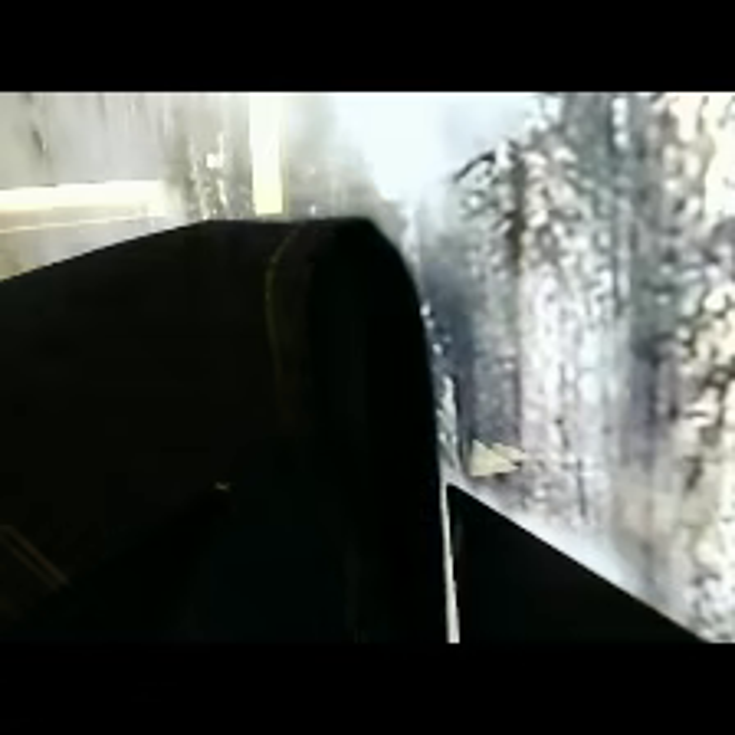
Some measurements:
camera to the point at (513, 608) distance pls
Roughly is fine. Say it as you would aloud.
Answer:
twelve centimetres
Say which is nearer to the lens: the point at (461, 520) or the point at (595, 582).
Answer:
the point at (595, 582)
Does the point at (523, 608) fall at a range of less than 24 centimetres from the camera?
Answer:
yes
checking depth order, the point at (457, 536) or the point at (562, 605) nearer the camera?
Answer:
the point at (562, 605)
From where this photo was taken, how far away is the point at (526, 605)? Roughly is fine. Say it as you would aloud.
Answer:
twelve centimetres
